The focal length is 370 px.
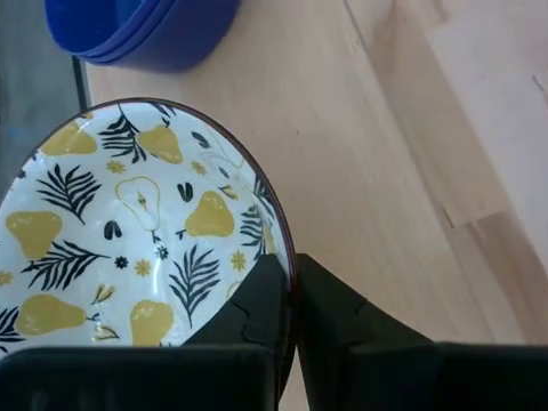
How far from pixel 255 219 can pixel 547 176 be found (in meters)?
0.223

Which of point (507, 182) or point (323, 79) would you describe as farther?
point (507, 182)

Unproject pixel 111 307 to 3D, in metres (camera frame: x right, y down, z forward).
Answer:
(-0.065, 0.041, 0.144)

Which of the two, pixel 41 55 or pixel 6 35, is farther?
pixel 6 35

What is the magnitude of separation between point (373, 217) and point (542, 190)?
6.39 inches

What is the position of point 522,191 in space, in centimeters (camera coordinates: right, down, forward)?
(16.6, -0.9, 25.5)

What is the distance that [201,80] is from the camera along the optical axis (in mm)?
218

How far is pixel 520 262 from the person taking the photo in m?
0.251

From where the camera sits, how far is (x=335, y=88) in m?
0.172

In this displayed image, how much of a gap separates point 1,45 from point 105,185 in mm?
4021

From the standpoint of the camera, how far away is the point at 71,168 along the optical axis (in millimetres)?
134

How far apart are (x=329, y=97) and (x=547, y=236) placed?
0.591 ft

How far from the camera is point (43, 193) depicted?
136 millimetres

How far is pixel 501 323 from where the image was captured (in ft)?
0.829

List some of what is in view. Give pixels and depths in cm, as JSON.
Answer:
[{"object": "blue bowls", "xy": [144, 27], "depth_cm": 16.9}, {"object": "patterned bowl", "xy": [130, 228], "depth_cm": 14.7}]

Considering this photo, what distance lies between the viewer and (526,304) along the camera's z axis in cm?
24.7

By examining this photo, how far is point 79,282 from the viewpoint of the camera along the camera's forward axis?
0.469 ft

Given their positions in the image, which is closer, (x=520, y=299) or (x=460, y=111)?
(x=520, y=299)
